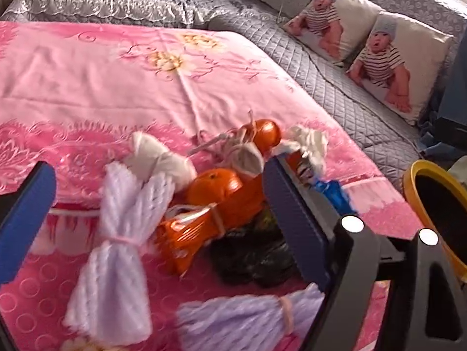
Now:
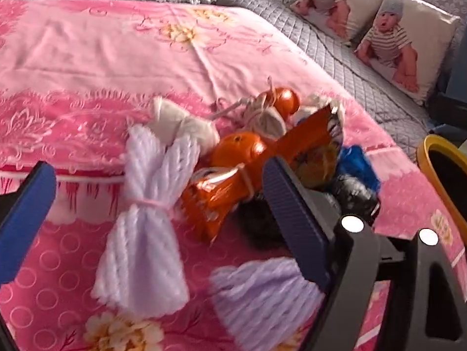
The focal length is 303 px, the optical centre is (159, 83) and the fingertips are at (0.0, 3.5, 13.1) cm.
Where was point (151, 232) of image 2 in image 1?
[120, 269]
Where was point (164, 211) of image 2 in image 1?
[135, 248]
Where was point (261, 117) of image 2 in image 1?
[239, 153]
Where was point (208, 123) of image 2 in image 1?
[184, 159]
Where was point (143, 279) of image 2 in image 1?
[112, 312]
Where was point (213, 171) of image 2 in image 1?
[185, 209]
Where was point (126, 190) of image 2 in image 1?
[101, 226]
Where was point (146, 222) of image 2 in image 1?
[116, 258]
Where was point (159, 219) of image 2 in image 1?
[129, 256]
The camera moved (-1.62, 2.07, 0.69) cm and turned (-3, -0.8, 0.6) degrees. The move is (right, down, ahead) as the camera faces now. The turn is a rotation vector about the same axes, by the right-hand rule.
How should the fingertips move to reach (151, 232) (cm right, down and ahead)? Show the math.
Match in image 1: (120, 269)
Lens distortion: too large to triangulate
Depth by eye ≈ 16.5 cm
Right of the camera ≈ -0.5 cm
Down from the camera ≈ 8.9 cm
Offset = (right, down, depth) - fingertips = (-0.5, 8.9, 16.5) - (0.0, 3.5, 13.1) = (-0.5, 5.4, 3.4) cm
Would closing now pinch that exact spot? no
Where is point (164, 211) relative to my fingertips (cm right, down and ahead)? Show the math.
Match in image 1: (135, 248)
Lens distortion: too large to triangulate
Depth by eye ≈ 18.5 cm
Right of the camera ≈ 0.3 cm
Down from the camera ≈ 8.3 cm
Offset = (right, down, depth) - fingertips = (0.3, 8.3, 18.5) - (0.0, 3.5, 13.1) = (0.3, 4.8, 5.4) cm
Would closing now pinch that exact spot? no
